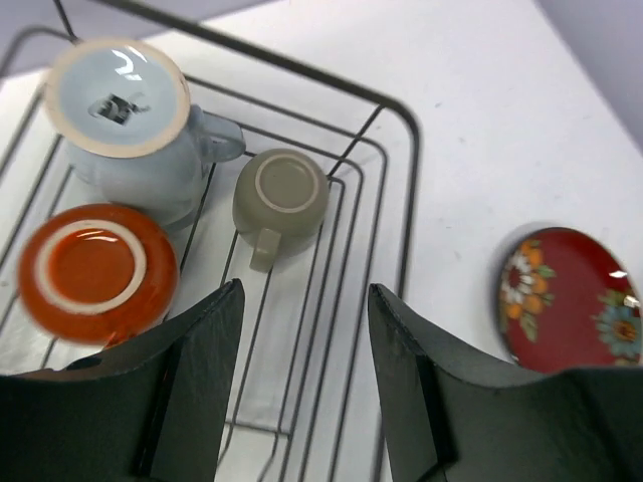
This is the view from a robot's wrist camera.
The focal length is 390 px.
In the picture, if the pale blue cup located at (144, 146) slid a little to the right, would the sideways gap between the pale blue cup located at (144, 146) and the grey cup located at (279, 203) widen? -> No
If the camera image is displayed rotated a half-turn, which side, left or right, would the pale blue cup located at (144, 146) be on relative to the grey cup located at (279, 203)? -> Right
